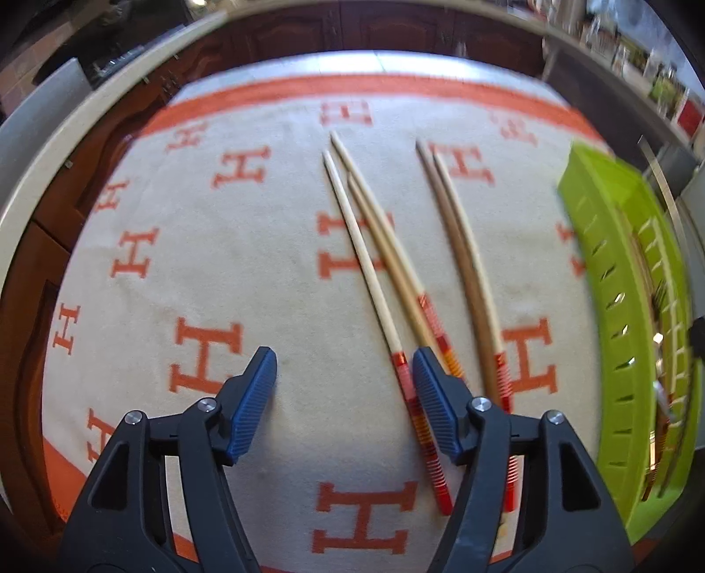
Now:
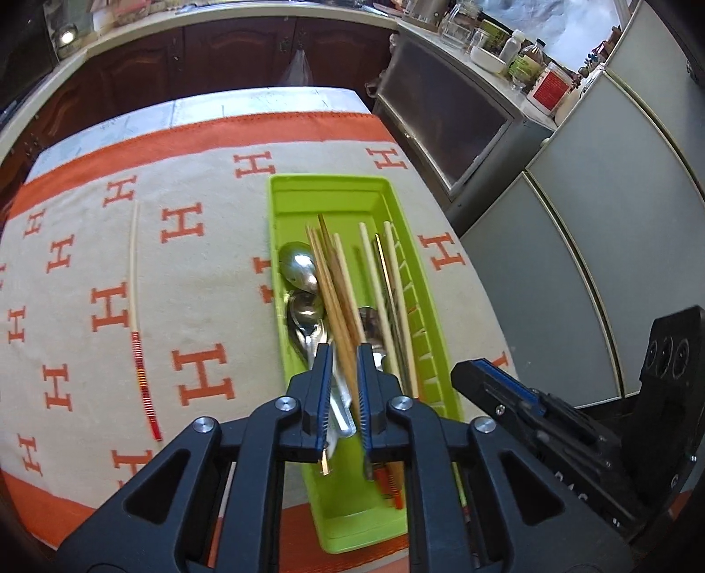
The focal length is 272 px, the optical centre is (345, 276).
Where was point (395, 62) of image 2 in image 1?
[550, 68]
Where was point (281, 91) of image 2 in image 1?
[489, 71]
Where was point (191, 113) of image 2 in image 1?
[406, 67]
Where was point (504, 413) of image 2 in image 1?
on the gripper
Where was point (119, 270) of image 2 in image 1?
[375, 198]
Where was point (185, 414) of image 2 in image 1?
hidden
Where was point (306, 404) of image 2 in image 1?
on the gripper
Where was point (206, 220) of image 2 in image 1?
[492, 170]
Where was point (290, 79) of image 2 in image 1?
hidden
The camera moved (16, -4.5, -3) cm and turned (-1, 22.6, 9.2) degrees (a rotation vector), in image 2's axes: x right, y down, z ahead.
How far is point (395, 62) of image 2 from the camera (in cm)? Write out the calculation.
In image 1: (550, 68)
Lens distortion: too large to triangulate
Depth ≈ 74.2 cm
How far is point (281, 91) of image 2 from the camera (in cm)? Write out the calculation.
In image 1: (489, 71)
Lens distortion: too large to triangulate
Depth ≈ 38.2 cm
